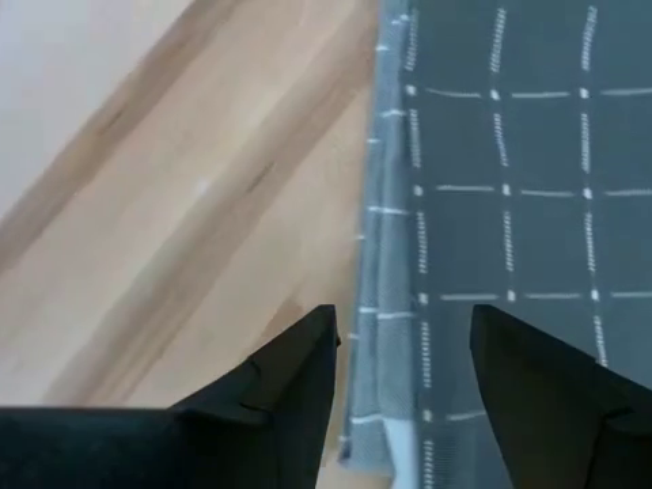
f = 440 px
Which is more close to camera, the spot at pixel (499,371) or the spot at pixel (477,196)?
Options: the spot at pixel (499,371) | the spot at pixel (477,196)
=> the spot at pixel (499,371)
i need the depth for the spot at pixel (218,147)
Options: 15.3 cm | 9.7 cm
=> 15.3 cm
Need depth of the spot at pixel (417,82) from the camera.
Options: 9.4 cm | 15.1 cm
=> 15.1 cm
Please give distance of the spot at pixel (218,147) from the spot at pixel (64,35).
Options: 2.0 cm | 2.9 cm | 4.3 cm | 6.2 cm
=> 6.2 cm
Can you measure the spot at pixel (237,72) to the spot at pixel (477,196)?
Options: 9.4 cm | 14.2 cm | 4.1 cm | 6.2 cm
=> 9.4 cm
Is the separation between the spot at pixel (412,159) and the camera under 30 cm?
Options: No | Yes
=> Yes
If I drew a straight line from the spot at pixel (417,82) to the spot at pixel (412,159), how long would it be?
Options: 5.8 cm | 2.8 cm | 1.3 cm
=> 2.8 cm
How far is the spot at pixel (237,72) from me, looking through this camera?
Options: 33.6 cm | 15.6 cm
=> 15.6 cm
